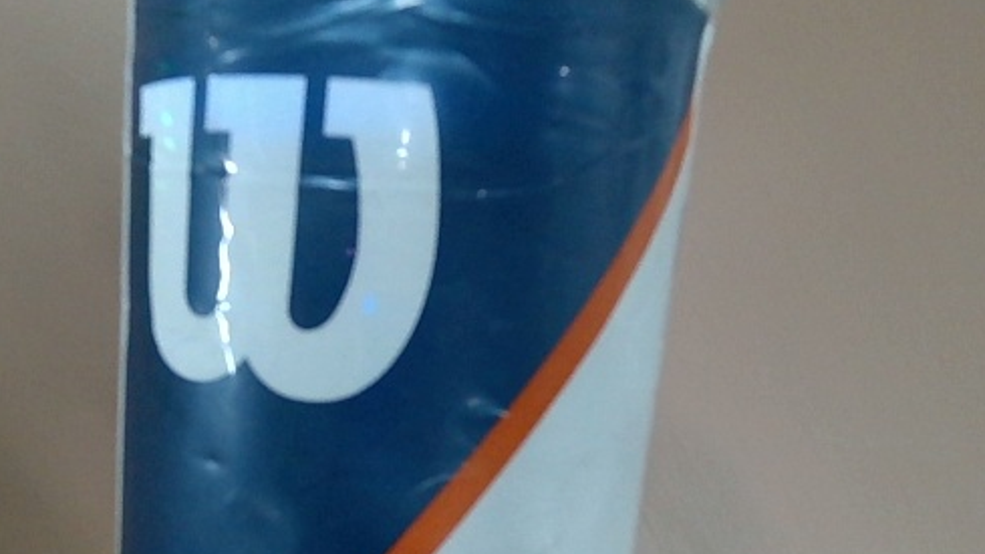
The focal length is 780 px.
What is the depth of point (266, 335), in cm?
8.5
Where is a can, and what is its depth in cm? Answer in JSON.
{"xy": [395, 389], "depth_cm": 8.5}
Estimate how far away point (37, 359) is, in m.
0.256
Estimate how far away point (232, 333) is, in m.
0.086
